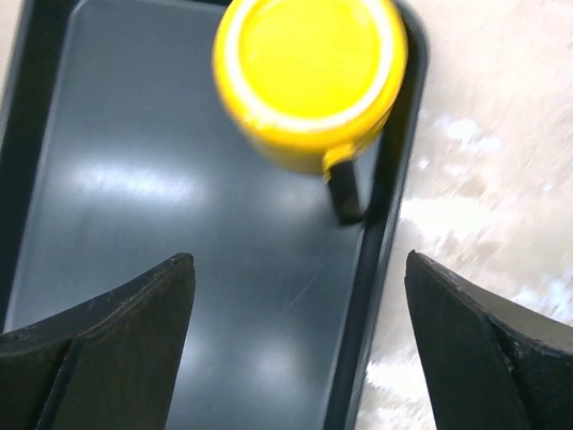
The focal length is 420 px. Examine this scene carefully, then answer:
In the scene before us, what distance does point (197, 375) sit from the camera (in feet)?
0.867

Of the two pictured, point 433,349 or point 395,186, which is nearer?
point 433,349

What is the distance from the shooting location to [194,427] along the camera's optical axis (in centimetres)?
26.4

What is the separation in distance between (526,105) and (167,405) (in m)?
0.251

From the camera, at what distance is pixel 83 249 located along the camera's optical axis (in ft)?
0.891

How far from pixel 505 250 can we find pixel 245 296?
0.161 m

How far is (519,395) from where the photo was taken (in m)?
0.069

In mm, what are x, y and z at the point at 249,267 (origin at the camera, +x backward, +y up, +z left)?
(-262, -33, 23)

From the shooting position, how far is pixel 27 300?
0.900 feet

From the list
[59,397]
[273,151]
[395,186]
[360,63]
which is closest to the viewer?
[59,397]

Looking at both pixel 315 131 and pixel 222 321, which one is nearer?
pixel 315 131

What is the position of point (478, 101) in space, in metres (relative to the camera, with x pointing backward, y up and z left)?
(-0.251, 0.070, -0.117)

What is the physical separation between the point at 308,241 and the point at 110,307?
171 millimetres

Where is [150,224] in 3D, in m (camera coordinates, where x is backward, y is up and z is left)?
(-0.268, -0.006, 0.086)

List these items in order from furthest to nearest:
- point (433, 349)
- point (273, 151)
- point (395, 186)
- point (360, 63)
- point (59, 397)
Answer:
point (395, 186), point (273, 151), point (360, 63), point (433, 349), point (59, 397)

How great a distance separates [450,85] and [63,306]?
0.919 feet

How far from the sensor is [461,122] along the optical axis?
0.252 meters

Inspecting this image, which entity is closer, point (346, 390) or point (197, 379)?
point (346, 390)

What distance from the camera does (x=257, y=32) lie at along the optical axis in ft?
0.582

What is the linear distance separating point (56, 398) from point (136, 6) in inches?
10.44

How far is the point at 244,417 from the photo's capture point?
261 mm

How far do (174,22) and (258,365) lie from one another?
22.1 centimetres

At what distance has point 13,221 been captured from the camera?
0.267 metres
